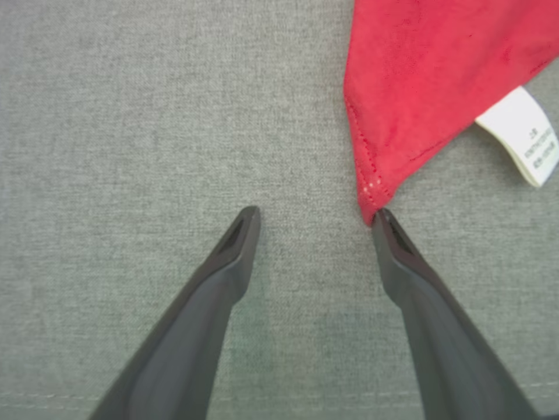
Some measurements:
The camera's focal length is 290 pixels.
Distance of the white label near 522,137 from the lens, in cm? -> around 8.9 cm
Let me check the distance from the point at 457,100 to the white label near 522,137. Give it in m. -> around 0.026 m
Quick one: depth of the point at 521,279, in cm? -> around 9.3 cm
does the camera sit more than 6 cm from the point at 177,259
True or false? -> true
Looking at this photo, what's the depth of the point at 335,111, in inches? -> around 4.3 in
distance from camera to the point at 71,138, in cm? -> around 12.1 cm
